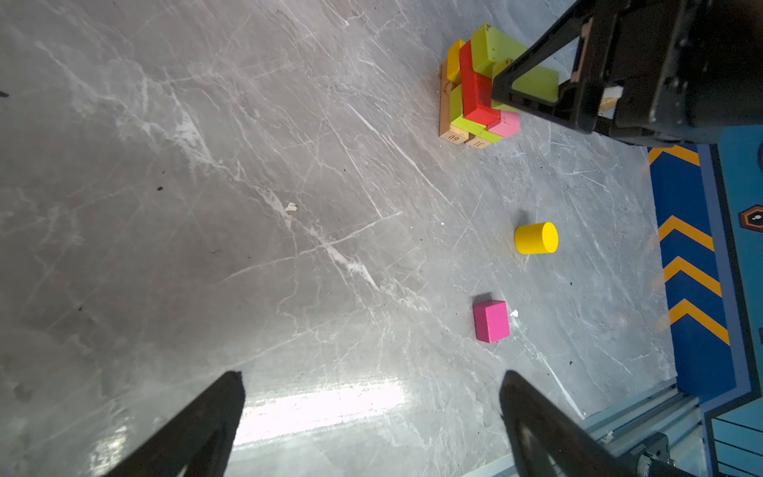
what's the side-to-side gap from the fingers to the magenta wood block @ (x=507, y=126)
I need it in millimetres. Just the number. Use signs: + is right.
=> 124
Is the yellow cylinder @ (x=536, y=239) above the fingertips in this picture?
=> yes
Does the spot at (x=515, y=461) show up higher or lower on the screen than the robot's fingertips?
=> lower
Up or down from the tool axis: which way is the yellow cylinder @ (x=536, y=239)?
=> down
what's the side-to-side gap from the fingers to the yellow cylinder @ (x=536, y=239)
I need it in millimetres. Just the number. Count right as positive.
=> 173
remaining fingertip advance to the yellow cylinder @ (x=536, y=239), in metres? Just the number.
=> 0.180
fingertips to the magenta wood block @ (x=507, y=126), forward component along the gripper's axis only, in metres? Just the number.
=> 0.191
